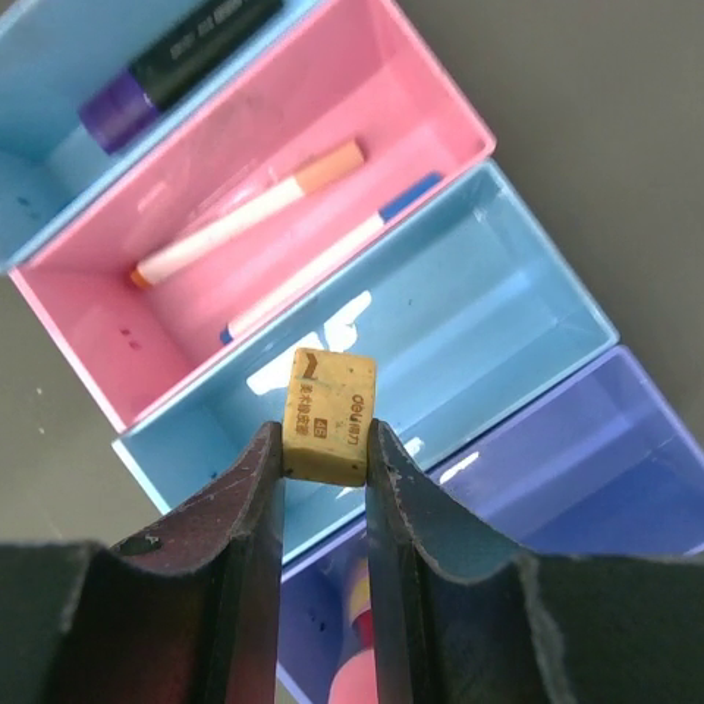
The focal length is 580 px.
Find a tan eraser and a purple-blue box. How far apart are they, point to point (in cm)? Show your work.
Tan eraser: at (329, 409), depth: about 14.1 cm
Purple-blue box: at (606, 486), depth: about 25.6 cm
Gap across the image: about 13.0 cm
Depth gap = 25.6 - 14.1 = 11.5 cm
Total distance = sqrt(gap across the image^2 + depth gap^2) = sqrt(13.0^2 + 11.5^2) = 17.4 cm
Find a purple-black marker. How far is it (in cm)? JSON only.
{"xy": [173, 59], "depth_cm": 25.5}
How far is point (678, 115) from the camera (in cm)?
24.1
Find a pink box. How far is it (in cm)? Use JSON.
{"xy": [360, 90], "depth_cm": 25.5}
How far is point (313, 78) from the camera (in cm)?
22.5
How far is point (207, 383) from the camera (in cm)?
22.2
